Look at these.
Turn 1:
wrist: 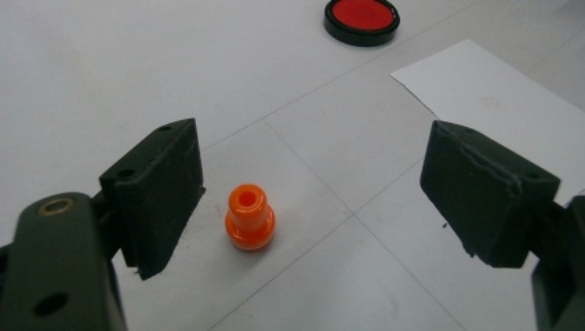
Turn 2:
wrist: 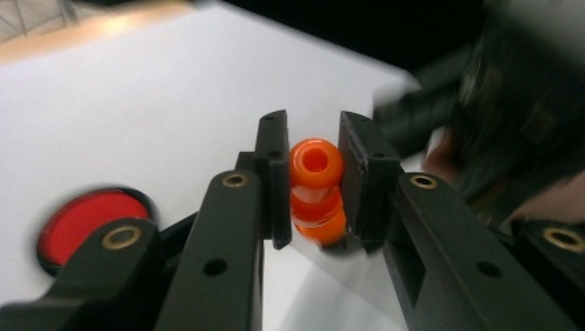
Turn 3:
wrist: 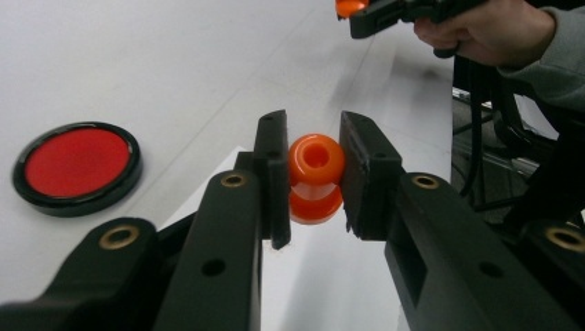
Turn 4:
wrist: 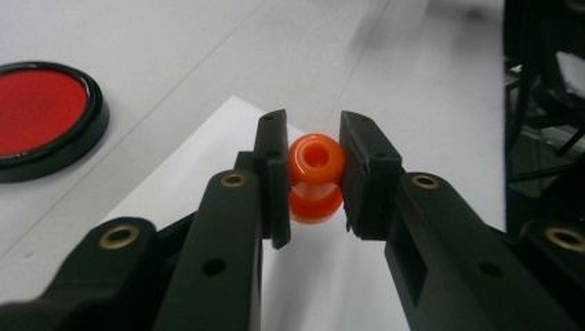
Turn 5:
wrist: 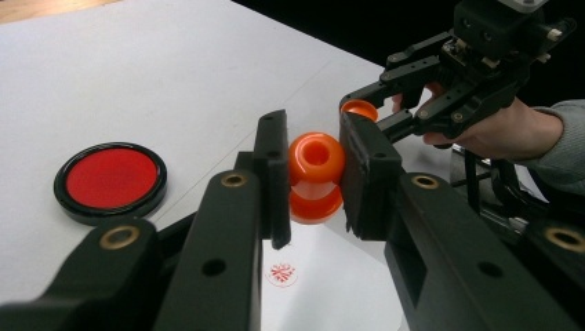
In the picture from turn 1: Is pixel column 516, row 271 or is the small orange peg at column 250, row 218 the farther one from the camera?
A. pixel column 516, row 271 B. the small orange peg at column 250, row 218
A.
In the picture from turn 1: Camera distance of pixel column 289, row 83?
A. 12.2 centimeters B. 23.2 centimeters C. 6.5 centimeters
B.
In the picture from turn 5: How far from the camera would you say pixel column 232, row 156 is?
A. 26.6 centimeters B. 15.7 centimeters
A.
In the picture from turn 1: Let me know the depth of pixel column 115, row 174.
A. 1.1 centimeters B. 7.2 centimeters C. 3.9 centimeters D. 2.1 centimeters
B.
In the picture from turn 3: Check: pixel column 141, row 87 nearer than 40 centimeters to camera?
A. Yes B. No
A.
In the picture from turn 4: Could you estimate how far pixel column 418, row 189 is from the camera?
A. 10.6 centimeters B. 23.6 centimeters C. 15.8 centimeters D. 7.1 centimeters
D.
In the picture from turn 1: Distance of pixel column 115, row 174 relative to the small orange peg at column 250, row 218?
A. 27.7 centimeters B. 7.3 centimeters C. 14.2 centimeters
B.
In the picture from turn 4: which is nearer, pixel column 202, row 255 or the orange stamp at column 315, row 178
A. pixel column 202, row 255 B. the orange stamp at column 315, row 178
A.
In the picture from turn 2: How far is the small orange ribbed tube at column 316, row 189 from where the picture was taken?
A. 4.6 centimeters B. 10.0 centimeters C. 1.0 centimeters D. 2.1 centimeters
B.
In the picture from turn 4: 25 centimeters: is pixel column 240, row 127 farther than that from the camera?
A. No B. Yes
A.
